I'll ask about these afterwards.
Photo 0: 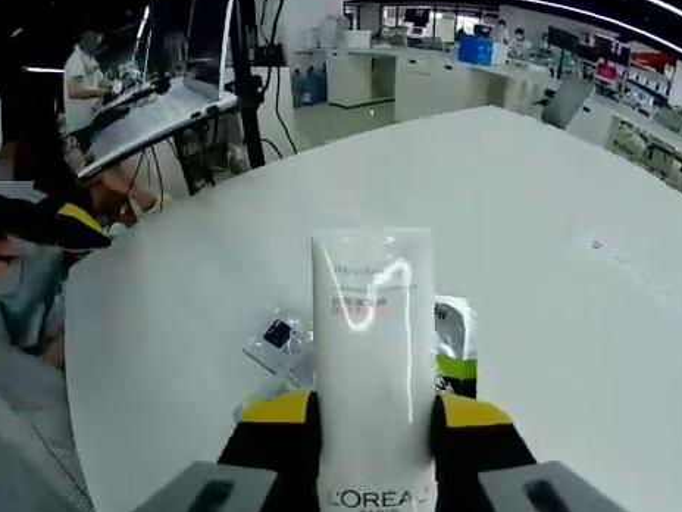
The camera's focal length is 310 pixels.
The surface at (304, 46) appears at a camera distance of 352.7 cm.
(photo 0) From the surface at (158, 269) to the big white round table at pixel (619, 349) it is 50.2 cm.
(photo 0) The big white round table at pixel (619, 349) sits 19.0 cm from the camera.
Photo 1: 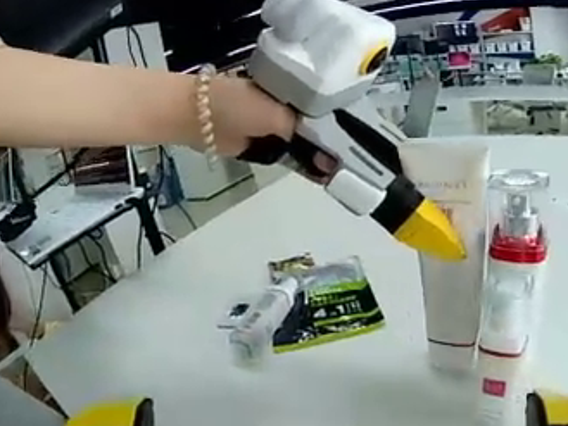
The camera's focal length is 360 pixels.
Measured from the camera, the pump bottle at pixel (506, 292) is 15.9 cm away.
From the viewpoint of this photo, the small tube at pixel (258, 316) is 36.1 cm away.
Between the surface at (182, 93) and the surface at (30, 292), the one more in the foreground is the surface at (182, 93).
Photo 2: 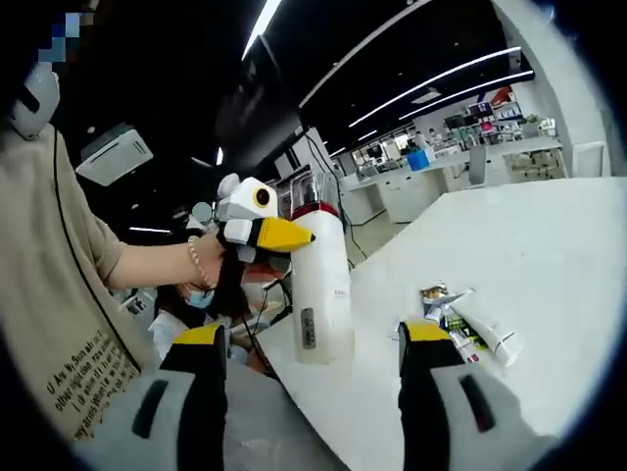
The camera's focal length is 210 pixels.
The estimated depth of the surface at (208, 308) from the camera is 59.5 cm.
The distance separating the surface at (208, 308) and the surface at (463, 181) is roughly 353.2 cm.
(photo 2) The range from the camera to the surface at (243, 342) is 72.4 cm.
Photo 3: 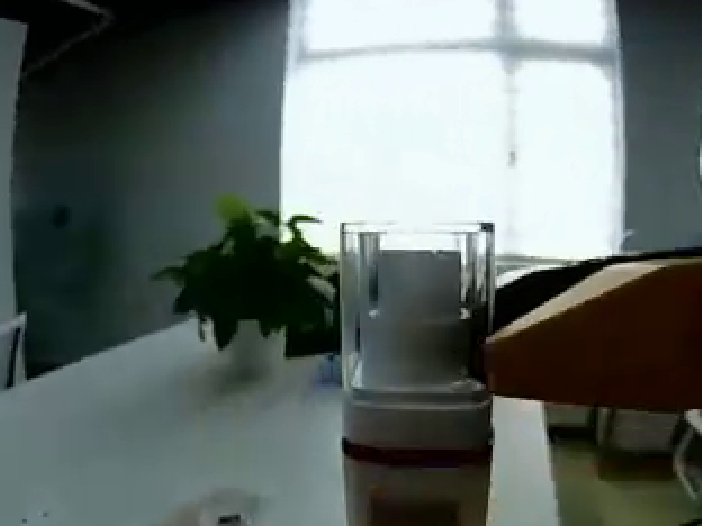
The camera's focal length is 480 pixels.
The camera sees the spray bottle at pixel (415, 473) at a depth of 7.7 cm.
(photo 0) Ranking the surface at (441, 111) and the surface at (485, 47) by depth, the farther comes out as the surface at (441, 111).
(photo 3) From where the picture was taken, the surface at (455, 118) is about 225.7 cm away.
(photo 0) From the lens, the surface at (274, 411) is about 9.0 cm away.
